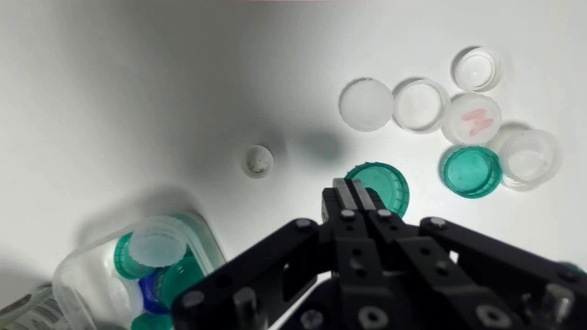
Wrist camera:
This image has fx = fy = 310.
From the viewpoint of this photo, the blue cap at <149, 294> is 263 millimetres away.
The image puts the cloudy white cap at <158, 244> at a depth of 226 millimetres.
The true width of the tiny white cap at <257, 161> is 25 millimetres.
distance from the tiny white cap at <257, 161> to the cloudy white cap at <158, 244> is roughly 96 millimetres
From the look of it, the tiny white cap at <257, 161> is 259 millimetres from the camera.
